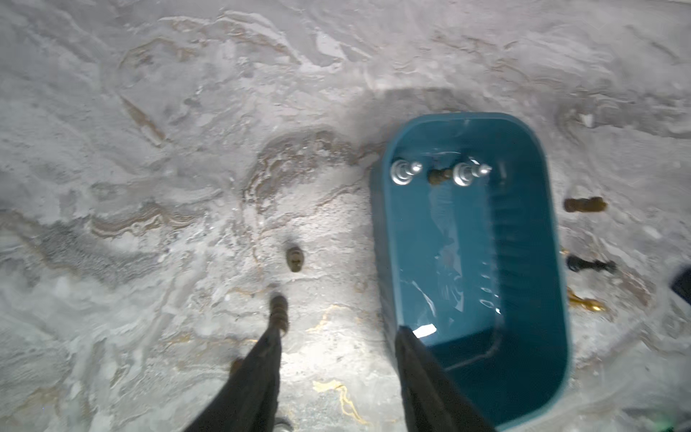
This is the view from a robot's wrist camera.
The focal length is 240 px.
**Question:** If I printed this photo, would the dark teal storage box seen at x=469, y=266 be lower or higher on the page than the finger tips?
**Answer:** higher

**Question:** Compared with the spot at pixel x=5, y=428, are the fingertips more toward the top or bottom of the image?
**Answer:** top

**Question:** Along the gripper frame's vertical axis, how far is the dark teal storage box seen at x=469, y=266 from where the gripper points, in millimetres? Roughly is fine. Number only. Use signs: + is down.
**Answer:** 89

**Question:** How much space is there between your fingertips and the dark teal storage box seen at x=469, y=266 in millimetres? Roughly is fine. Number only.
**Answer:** 222

